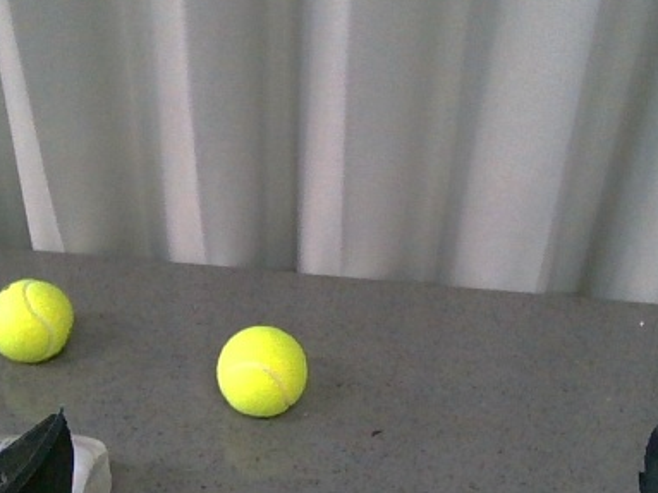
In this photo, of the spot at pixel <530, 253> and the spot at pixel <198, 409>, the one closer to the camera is the spot at pixel <198, 409>.
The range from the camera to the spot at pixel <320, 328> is 0.619 m.
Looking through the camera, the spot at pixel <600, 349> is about 0.615 m away.
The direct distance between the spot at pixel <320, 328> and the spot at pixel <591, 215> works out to 0.297 m.
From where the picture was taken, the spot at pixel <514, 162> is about 0.644 m away.
